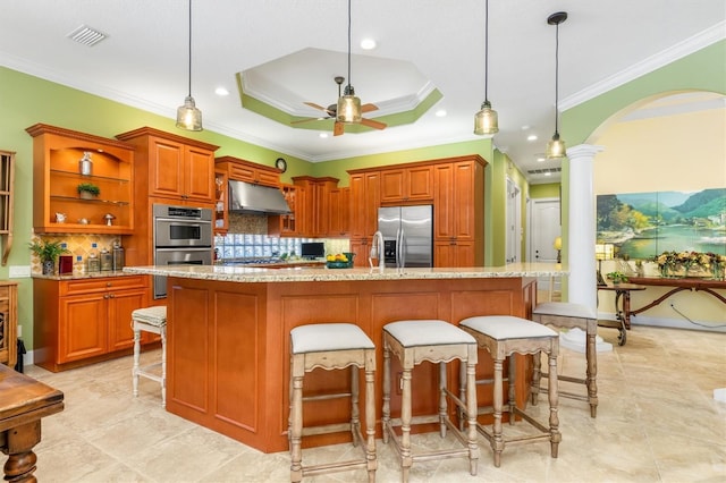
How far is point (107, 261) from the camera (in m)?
4.270
